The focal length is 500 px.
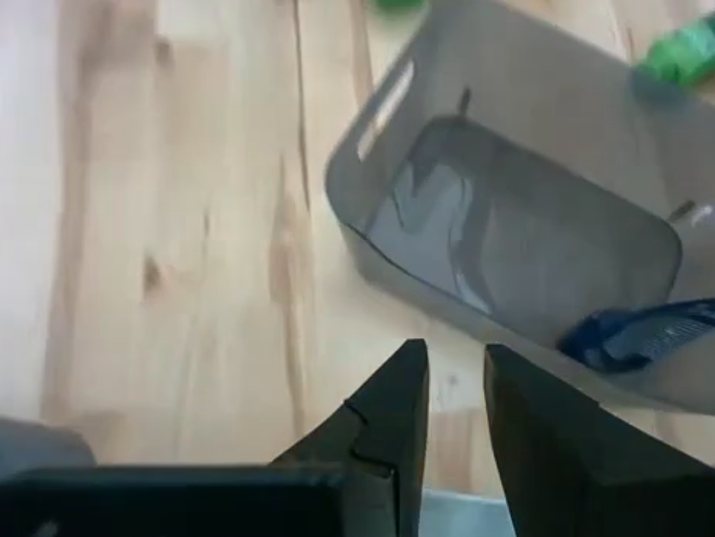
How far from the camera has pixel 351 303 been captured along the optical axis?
0.880 feet

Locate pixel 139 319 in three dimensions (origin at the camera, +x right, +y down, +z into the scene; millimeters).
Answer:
(-110, 26, 265)

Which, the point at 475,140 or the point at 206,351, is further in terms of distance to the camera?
the point at 475,140

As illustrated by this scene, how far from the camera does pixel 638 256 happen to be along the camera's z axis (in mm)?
276

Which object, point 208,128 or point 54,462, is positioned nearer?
point 54,462

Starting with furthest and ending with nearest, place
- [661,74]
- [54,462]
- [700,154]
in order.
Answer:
[661,74] > [700,154] > [54,462]

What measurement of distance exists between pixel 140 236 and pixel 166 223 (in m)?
0.015

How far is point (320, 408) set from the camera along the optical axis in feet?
0.822

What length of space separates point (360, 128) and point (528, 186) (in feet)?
0.417

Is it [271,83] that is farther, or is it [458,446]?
[271,83]

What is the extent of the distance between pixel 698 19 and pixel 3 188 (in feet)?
1.428

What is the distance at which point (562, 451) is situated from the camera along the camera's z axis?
0.202 feet

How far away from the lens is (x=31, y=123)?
30.0 centimetres

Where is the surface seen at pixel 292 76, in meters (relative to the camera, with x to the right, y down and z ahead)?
(-0.039, -0.119, 0.314)

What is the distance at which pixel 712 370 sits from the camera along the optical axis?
200mm

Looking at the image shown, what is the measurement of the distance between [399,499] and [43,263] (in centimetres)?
27.1

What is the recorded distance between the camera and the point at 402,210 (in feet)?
0.934

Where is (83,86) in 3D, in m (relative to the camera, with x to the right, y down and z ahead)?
(-0.158, -0.106, 0.309)

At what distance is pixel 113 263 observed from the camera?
0.274 metres

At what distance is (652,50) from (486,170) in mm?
144

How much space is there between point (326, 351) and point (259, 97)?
16.0cm

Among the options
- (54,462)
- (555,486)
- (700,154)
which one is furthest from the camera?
(700,154)

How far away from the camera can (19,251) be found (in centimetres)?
27.6
